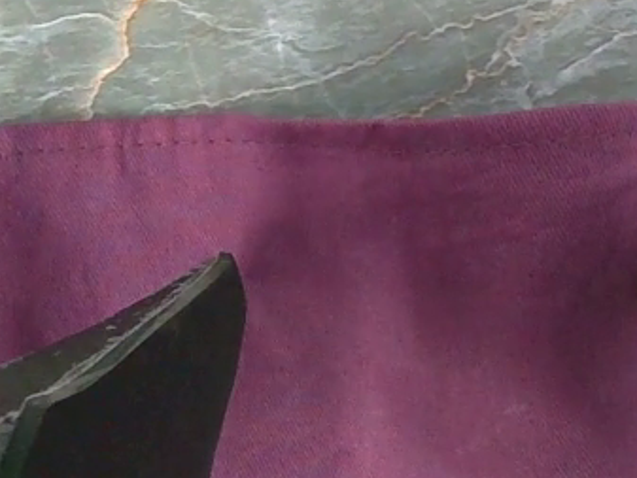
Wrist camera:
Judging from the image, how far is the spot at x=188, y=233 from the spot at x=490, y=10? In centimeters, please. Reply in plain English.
The actual distance between the spot at x=188, y=233 and the spot at x=490, y=10 is close to 7.4 cm.
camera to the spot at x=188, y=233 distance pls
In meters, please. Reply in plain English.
In camera coordinates, the spot at x=188, y=233 has a depth of 0.165 m.
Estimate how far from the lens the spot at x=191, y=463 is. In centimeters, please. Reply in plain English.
The depth of the spot at x=191, y=463 is 13.0 cm.
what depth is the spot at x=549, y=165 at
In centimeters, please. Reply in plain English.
The range from the camera to the spot at x=549, y=165 is 15.6 cm.
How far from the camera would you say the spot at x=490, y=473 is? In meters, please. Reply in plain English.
The spot at x=490, y=473 appears at a camera distance of 0.165 m.
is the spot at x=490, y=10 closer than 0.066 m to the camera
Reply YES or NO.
NO.
